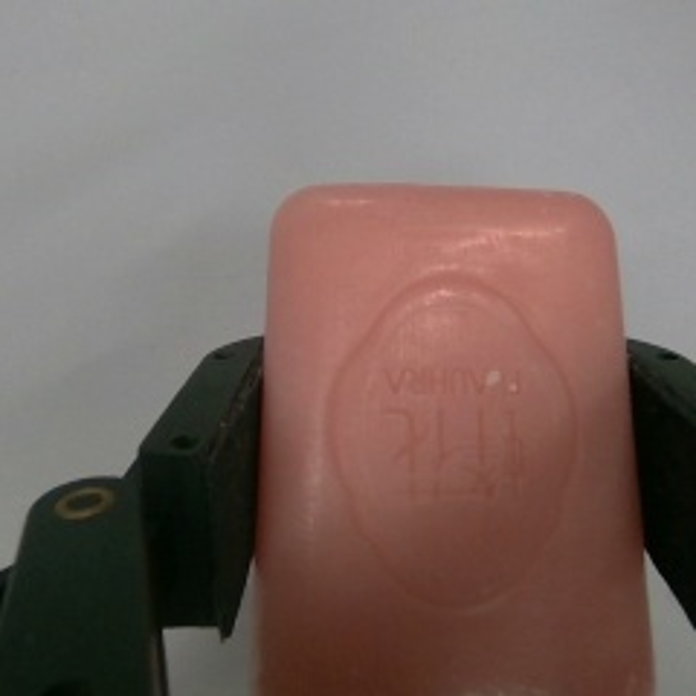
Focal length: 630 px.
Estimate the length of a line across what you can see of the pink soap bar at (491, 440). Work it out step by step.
Real size ≈ 4.5 cm
Opposite edges: (262, 440), (630, 440)
Size in the image = 630 − 262 = 368 px
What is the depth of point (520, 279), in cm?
7.6
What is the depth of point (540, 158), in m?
0.158
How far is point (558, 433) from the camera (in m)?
0.073
